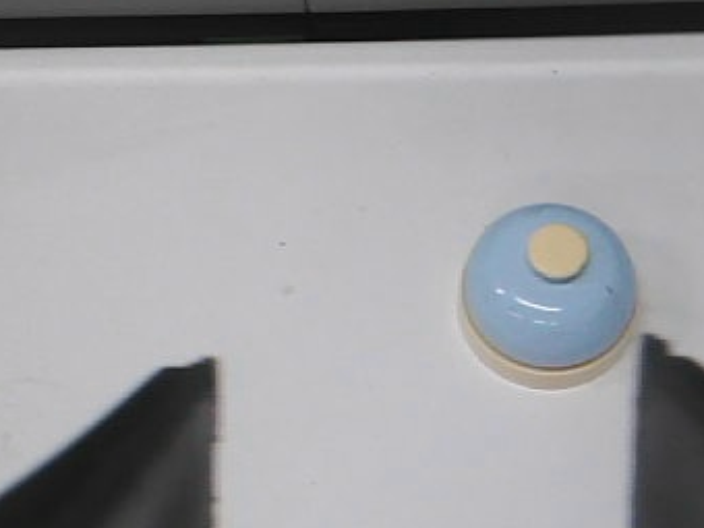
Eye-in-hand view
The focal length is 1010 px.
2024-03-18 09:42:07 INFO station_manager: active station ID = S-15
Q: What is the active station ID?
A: The active station ID is S-15.
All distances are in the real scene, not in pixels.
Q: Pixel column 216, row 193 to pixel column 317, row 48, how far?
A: 81mm
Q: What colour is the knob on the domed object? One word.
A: Cream
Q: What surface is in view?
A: A plain white worktop
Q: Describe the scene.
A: A shiny, domed object with a round knob on top sits on the right side of a plain white surface. The dark, blurry tips of a gripper show at the lower left and right edges. A dark strip runs along the top of the view.
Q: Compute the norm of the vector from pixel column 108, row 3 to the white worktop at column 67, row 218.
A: 97mm
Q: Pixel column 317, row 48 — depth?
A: 433mm
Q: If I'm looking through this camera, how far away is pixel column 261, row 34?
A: 440mm
